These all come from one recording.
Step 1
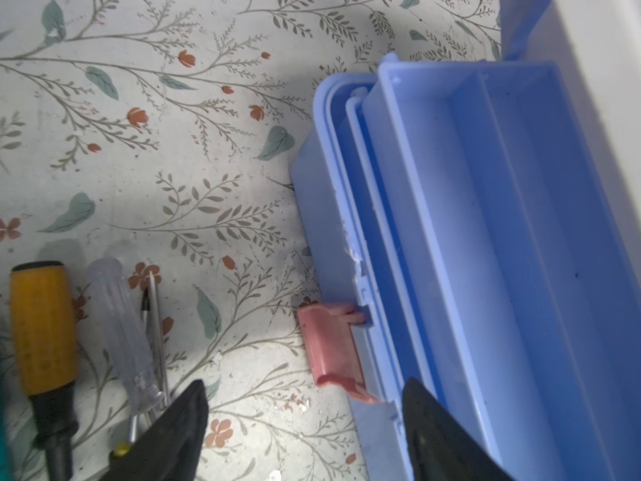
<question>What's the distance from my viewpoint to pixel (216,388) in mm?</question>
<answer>160 mm.</answer>
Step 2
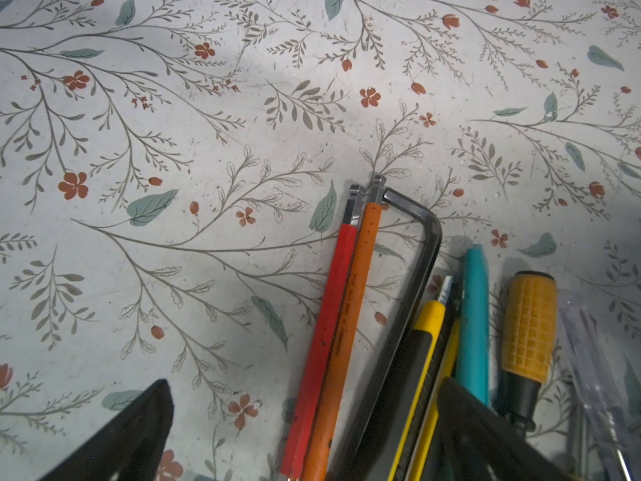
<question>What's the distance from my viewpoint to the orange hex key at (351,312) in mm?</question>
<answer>156 mm.</answer>
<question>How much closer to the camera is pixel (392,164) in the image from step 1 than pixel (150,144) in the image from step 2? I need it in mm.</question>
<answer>53 mm.</answer>
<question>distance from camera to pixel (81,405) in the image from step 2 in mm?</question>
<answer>135 mm.</answer>
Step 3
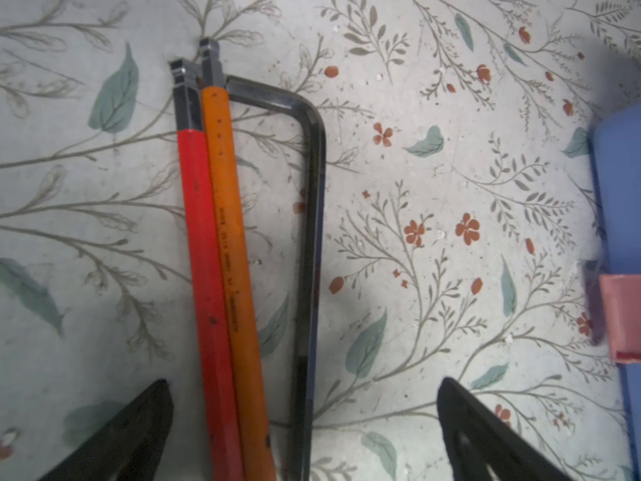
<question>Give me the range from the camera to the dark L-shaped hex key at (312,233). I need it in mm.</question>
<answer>119 mm.</answer>
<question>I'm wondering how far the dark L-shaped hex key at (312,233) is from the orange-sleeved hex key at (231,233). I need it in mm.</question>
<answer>35 mm.</answer>
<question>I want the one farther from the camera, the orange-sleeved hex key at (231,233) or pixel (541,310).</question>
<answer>Pixel (541,310).</answer>
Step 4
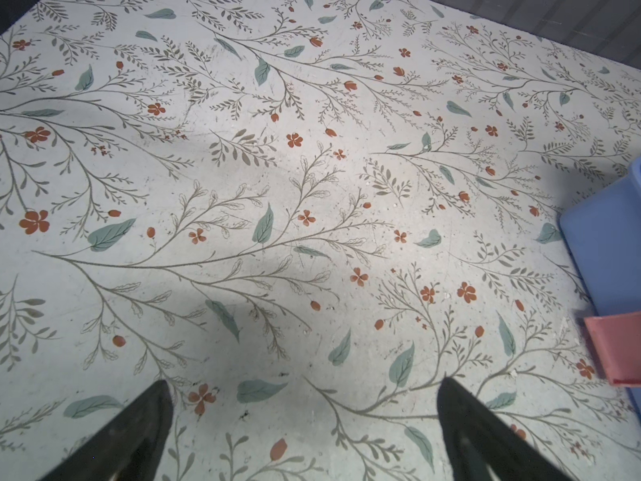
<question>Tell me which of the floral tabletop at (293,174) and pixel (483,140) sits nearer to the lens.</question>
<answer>The floral tabletop at (293,174).</answer>
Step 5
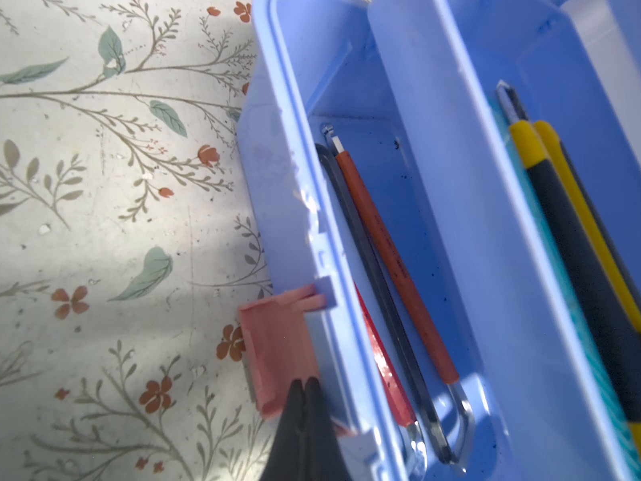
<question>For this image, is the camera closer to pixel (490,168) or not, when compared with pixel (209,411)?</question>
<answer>Yep.</answer>
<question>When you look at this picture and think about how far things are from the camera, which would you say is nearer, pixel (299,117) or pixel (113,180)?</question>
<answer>Pixel (299,117).</answer>
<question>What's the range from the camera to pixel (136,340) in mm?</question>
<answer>111 mm.</answer>
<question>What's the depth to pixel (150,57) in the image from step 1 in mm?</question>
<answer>172 mm.</answer>
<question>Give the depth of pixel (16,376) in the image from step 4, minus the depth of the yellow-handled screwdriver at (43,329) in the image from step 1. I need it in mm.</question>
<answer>27 mm.</answer>
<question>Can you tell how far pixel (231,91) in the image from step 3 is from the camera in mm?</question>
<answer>114 mm.</answer>
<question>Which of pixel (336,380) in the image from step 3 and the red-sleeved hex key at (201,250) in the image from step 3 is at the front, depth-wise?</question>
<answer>The red-sleeved hex key at (201,250) in the image from step 3.</answer>
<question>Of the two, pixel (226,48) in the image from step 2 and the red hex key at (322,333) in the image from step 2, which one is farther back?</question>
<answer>Pixel (226,48) in the image from step 2.</answer>
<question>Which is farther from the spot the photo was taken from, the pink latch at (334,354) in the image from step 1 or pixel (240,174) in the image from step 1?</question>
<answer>Pixel (240,174) in the image from step 1.</answer>
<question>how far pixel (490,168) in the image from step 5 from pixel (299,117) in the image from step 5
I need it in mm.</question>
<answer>61 mm.</answer>
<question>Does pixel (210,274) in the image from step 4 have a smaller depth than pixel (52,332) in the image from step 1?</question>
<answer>Nope.</answer>
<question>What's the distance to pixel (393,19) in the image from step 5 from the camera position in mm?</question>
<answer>104 mm.</answer>
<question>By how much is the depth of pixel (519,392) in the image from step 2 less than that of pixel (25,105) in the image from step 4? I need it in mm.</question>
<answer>55 mm.</answer>
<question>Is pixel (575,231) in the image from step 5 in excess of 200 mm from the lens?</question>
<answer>Nope.</answer>
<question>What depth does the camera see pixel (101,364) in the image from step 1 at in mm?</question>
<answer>139 mm.</answer>
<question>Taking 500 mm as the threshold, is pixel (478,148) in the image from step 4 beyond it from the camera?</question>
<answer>Nope.</answer>
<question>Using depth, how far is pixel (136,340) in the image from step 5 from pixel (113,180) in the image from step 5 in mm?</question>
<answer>69 mm.</answer>
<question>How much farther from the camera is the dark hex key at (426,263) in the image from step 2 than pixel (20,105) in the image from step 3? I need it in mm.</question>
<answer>85 mm.</answer>
